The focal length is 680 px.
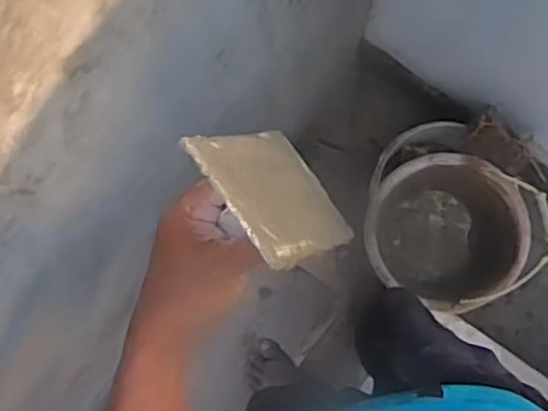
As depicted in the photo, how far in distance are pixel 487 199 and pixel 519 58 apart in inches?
15.81

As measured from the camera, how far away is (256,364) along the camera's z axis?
1.354 metres

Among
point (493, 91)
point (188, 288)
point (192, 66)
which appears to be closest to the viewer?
point (188, 288)

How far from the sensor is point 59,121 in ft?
1.521

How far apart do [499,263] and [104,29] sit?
98.7 cm

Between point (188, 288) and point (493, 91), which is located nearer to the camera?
point (188, 288)

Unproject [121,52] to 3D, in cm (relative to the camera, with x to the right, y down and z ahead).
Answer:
(-10.8, -10.8, 48.1)

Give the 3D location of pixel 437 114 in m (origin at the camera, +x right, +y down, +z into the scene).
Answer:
(0.393, -0.219, 1.661)

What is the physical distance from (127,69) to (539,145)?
50.44 inches

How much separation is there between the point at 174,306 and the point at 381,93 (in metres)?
1.391

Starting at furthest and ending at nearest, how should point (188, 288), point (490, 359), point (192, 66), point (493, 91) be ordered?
1. point (493, 91)
2. point (490, 359)
3. point (192, 66)
4. point (188, 288)

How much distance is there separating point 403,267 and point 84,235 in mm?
840

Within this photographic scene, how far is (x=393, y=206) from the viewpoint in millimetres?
1355

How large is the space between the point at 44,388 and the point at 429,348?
0.495m

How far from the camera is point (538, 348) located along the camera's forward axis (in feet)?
5.928

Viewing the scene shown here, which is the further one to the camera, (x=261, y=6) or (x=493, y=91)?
(x=493, y=91)

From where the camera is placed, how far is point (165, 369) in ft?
1.474

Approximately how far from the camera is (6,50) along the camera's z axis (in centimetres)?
35.1

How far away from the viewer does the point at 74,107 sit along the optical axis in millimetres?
467

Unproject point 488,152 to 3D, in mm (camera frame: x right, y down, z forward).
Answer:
(422, -105, 1362)

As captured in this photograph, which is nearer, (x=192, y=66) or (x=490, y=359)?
(x=192, y=66)

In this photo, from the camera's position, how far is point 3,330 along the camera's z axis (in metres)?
0.614

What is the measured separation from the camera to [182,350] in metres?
0.449
